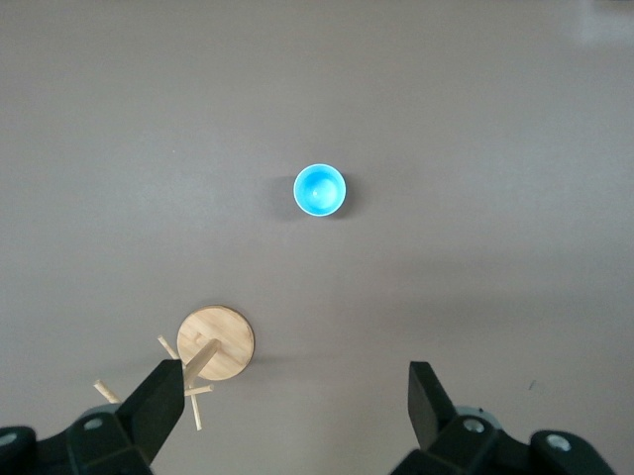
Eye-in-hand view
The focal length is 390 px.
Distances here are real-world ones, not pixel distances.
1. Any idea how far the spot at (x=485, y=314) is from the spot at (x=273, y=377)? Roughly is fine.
387 millimetres
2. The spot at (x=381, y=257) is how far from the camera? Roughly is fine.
660 millimetres
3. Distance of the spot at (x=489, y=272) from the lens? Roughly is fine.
658 millimetres
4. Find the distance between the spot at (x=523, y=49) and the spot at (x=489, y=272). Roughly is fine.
376 millimetres
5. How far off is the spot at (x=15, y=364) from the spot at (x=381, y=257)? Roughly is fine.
682 millimetres
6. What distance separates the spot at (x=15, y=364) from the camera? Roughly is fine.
685 millimetres
